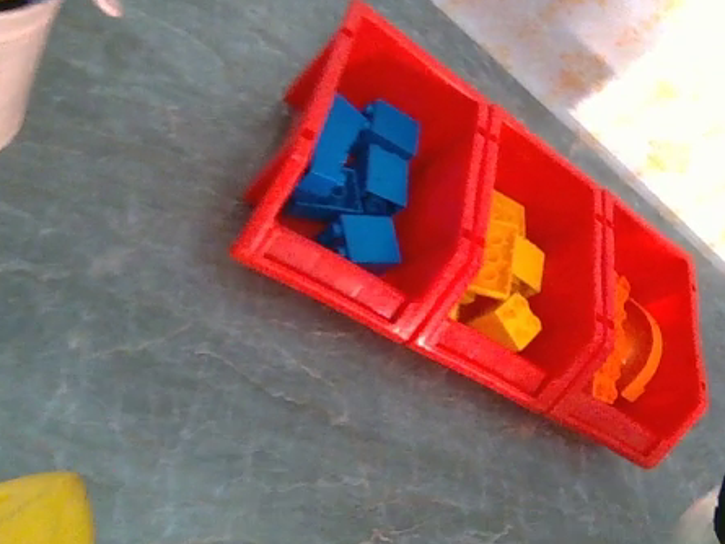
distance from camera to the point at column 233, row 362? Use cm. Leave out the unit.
35.5
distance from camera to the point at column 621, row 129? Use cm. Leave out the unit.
67.6
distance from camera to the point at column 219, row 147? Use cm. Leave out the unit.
40.1
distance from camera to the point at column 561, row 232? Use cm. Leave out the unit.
49.7
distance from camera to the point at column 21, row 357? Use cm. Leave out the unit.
29.8
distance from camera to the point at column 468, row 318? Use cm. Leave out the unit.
45.3
